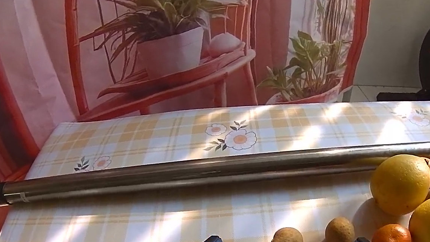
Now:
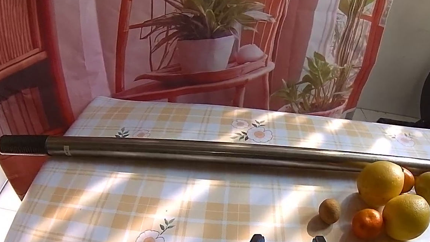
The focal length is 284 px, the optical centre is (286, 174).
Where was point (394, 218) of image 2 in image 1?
[425, 234]
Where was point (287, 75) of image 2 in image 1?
[271, 61]
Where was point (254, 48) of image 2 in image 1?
[228, 37]
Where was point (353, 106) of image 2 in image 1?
[349, 84]
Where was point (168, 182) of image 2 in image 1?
[133, 222]
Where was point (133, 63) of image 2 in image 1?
[92, 79]
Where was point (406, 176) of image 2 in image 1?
out of view
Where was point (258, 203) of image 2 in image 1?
[245, 235]
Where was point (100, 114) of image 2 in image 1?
[60, 145]
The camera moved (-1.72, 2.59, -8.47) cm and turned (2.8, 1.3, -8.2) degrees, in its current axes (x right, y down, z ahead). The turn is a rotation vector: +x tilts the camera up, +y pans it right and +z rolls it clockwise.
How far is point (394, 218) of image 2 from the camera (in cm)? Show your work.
Same point in image 1: (425, 234)
Lens distortion: too large to triangulate
Estimated depth ≈ 29.2 cm
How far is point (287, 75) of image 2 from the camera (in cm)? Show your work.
Same point in image 1: (271, 61)
Lens distortion: too large to triangulate
Estimated depth ≈ 79.7 cm
